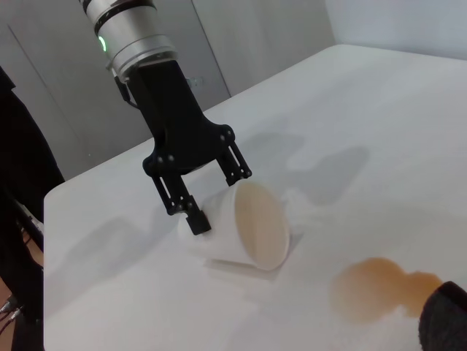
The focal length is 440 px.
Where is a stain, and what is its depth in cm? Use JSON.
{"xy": [372, 287], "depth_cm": 33.5}
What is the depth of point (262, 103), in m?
0.74
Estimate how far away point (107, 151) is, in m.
1.94
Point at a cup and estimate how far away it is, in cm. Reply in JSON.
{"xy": [230, 239], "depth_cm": 36.4}
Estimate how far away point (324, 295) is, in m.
0.34
